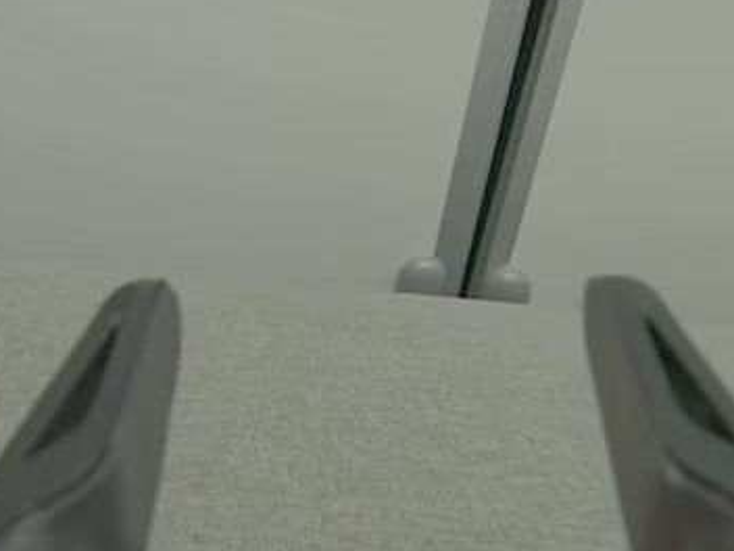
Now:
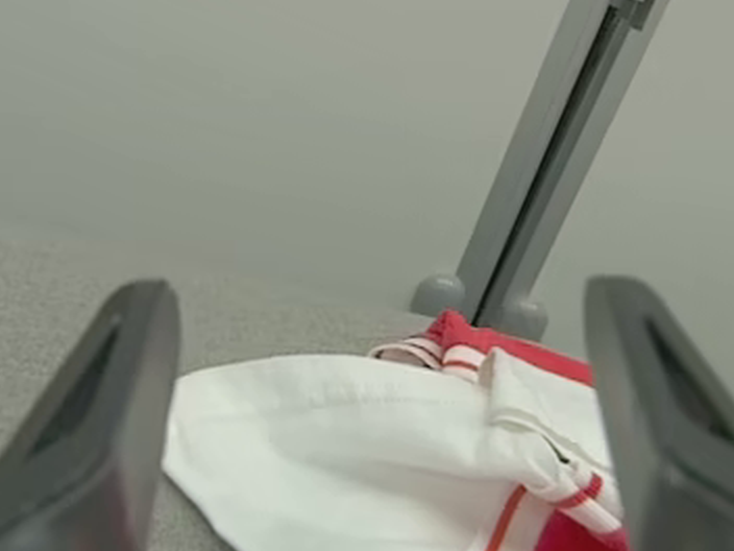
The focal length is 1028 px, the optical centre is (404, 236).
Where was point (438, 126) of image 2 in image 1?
[392, 114]
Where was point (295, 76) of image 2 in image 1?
[245, 87]
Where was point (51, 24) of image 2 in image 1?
[5, 72]
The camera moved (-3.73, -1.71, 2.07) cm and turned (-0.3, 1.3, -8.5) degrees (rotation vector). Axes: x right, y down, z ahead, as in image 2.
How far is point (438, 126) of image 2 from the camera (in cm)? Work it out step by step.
Same point in image 1: (392, 114)
Lens distortion: small
Corrected for the turn = (392, 114) rotated by (0.3, -1.3, 8.5) degrees = (387, 106)
Shift in x = 387 − 438 = -51 px
Pixels from centre = 387 − 404 = -17 px
Depth = (focal length × move right − pixels from centre × move ahead) ÷ shift = (1028 × (-3.73) − (-17) × 2.07) ÷ (-51) = (-3834.44 − (-35.19)) ÷ (-51) = -3799.25 ÷ (-51) = 74.5 cm
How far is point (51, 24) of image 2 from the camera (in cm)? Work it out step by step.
Same point in image 1: (5, 72)
Lens distortion: small
Corrected for the turn = (5, 72) rotated by (0.3, -1.3, 8.5) degrees = (7, 6)
Shift in x = 7 − 51 = -44 px
Pixels from centre = 7 − 404 = -397 px
Depth = (focal length × move right − pixels from centre × move ahead) ÷ shift = (1028 × (-3.73) − (-397) × 2.07) ÷ (-44) = (-3834.44 − (-821.79)) ÷ (-44) = -3012.65 ÷ (-44) = 68.5 cm
